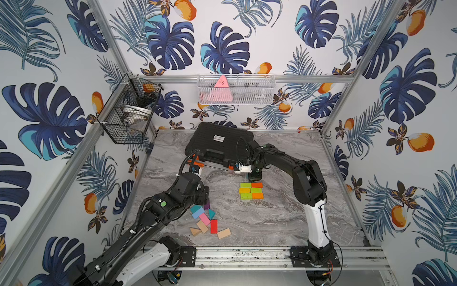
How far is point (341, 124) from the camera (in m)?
1.086
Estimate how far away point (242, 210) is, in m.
0.895
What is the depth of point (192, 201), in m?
0.613
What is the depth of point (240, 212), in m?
0.889
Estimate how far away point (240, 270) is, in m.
0.735
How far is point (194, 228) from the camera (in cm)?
82.6
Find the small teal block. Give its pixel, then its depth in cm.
(211, 214), 86.1 cm
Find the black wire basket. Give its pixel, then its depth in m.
(126, 117), 0.848 m
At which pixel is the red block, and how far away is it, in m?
(214, 222), 0.845 m
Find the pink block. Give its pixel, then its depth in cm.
(205, 218), 85.7 cm
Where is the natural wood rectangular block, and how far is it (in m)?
(221, 234), 0.815 m
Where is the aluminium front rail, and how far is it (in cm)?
(208, 258), 77.1 cm
